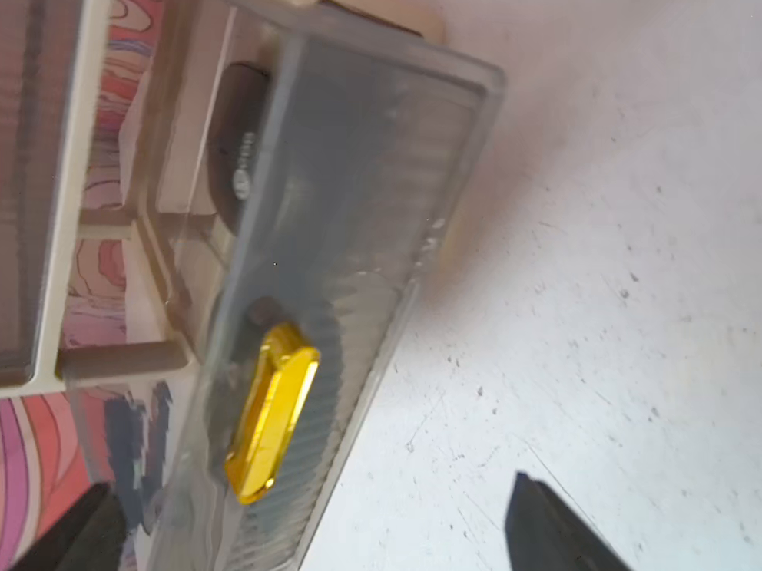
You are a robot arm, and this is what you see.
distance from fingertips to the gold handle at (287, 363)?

approx. 51 millimeters

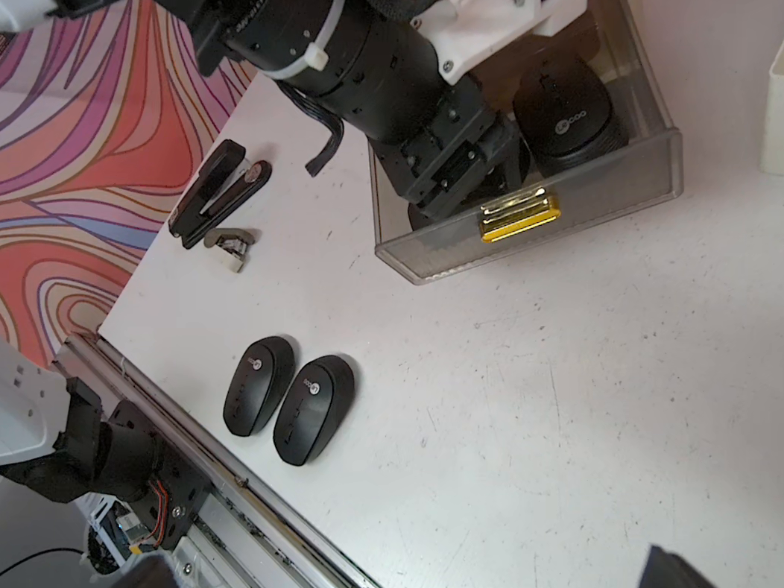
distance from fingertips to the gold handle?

approx. 257 millimeters

